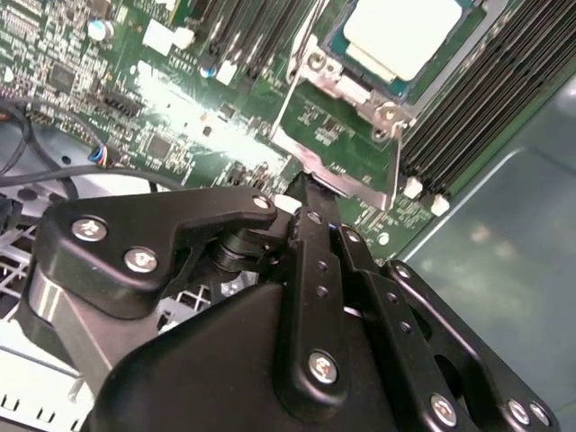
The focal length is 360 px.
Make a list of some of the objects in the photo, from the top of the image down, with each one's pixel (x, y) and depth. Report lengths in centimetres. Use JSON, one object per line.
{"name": "black ram slot", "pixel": [247, 41], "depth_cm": 17.3}
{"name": "black ram slot", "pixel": [219, 45], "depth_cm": 17.0}
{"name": "black ram slot", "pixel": [532, 65], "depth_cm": 17.6}
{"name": "green motherboard", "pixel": [132, 70], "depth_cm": 18.3}
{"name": "black ram slot", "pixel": [254, 71], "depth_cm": 17.9}
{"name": "black ram slot", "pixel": [497, 85], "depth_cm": 18.1}
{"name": "black ram slot", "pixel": [418, 141], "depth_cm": 19.5}

